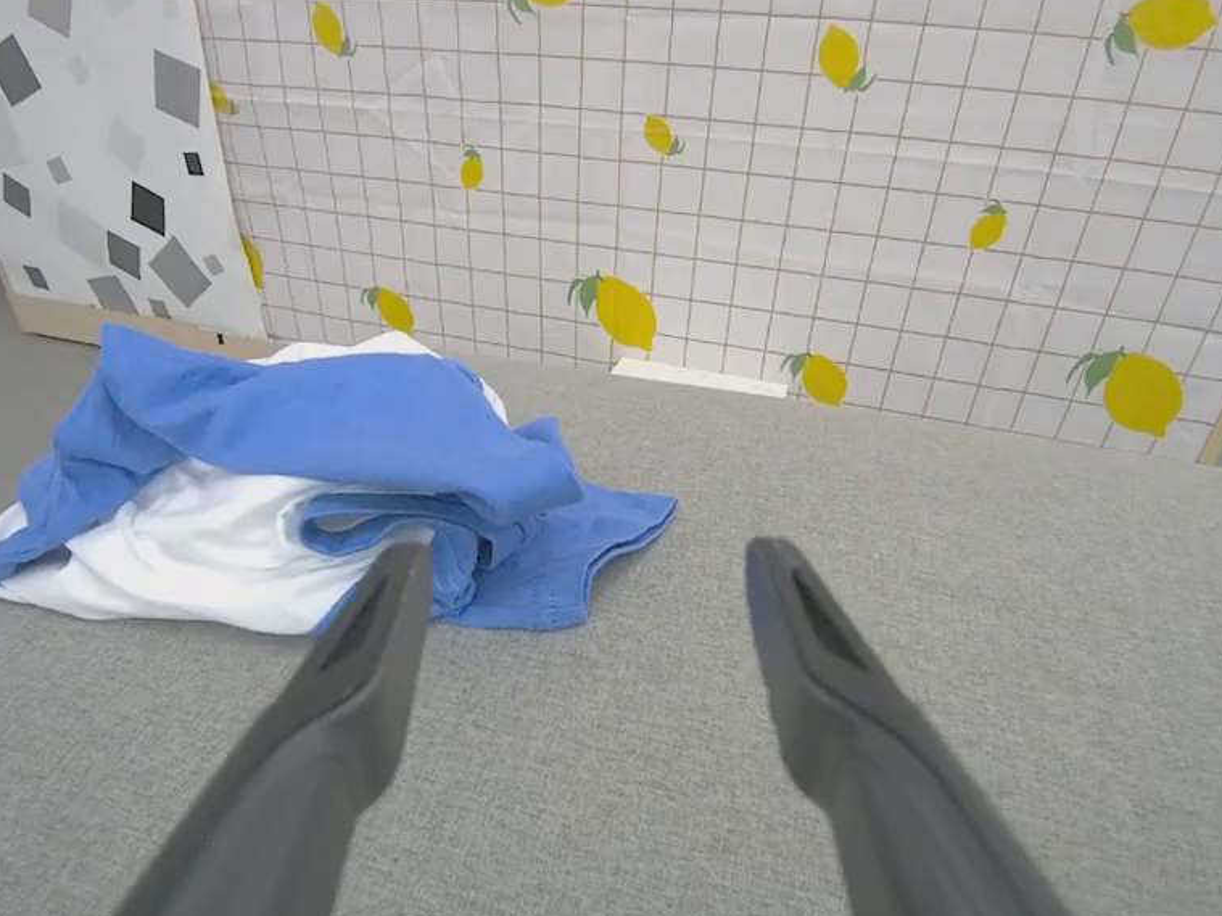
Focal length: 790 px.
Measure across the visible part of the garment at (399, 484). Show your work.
Real span ≈ 25.3 cm
Endpoints: (27, 474), (611, 490)
Span in the image = √((611 - 27)² + (490 - 474)²) = 584 px
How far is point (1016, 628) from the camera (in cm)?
29.8
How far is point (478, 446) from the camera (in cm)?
27.0
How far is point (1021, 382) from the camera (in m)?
0.88
